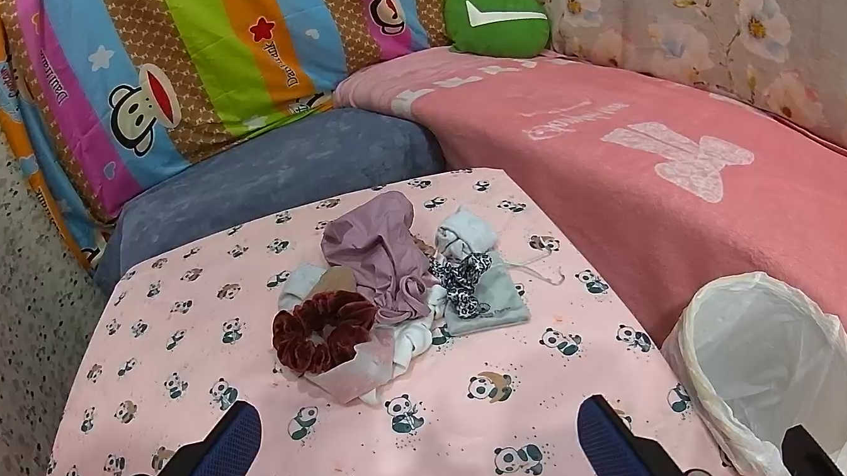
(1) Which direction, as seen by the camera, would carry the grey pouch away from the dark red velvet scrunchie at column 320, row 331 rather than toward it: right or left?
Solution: Right
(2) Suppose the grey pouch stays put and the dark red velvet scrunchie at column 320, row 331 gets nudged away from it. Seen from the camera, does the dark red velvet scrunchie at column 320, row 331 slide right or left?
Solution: Left
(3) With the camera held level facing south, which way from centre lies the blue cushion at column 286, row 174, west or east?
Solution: East
